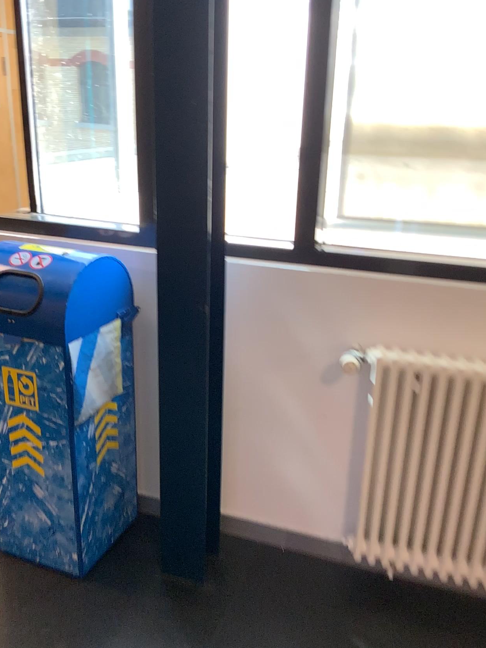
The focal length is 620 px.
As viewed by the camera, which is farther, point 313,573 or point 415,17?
point 313,573

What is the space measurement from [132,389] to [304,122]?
1.05 meters

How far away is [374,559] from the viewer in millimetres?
2122

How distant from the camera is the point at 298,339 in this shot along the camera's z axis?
79.5 inches

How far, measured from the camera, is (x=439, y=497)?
6.39 feet

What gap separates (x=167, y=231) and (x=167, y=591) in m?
1.20

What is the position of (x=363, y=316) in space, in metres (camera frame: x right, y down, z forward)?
(0.37, -0.02, 1.92)

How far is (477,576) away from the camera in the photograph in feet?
6.31

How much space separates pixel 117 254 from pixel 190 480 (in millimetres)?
783

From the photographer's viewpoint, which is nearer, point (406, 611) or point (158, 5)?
point (158, 5)

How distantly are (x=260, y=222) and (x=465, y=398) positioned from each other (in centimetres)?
82

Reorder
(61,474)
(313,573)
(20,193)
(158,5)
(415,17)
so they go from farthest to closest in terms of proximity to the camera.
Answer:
(20,193), (313,573), (61,474), (415,17), (158,5)

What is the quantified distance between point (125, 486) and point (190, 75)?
1450 mm

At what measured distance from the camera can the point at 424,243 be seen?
1.94 metres

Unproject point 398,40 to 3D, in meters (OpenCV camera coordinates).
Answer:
(0.46, -0.84, 1.85)

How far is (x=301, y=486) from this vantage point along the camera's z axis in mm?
2191

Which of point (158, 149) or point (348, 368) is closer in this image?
point (158, 149)

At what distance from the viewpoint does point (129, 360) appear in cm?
215

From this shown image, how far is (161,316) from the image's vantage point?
1830 millimetres

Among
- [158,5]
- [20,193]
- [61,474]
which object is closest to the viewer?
[158,5]

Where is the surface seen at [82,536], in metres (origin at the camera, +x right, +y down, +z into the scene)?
(-0.52, 0.69, 2.01)

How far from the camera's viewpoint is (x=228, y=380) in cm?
214

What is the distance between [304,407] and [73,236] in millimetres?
1007
